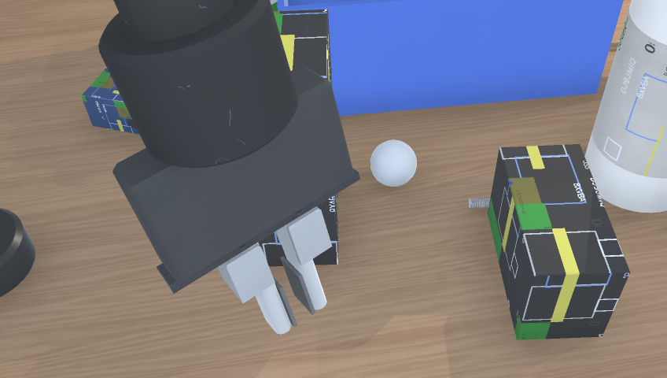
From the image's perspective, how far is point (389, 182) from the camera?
57.5cm

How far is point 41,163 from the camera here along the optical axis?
63.5 centimetres

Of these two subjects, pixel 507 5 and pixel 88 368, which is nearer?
pixel 88 368

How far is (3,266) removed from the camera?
1.685 feet

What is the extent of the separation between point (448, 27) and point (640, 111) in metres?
0.180

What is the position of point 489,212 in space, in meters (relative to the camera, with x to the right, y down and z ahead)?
(0.127, 0.019, 0.557)

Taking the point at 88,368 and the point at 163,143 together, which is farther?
the point at 88,368

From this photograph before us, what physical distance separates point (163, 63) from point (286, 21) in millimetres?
245

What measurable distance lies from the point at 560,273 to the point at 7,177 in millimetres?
484

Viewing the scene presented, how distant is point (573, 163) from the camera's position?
496mm

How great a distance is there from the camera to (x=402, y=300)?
51.2 cm

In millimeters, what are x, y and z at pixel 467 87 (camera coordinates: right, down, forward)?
(127, -97, 650)

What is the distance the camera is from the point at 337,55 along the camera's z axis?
613mm

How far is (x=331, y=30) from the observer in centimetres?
59.3

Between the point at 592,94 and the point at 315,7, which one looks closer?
the point at 315,7

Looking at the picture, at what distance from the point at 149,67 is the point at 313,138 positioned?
0.315ft

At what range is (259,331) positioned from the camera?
0.499 metres
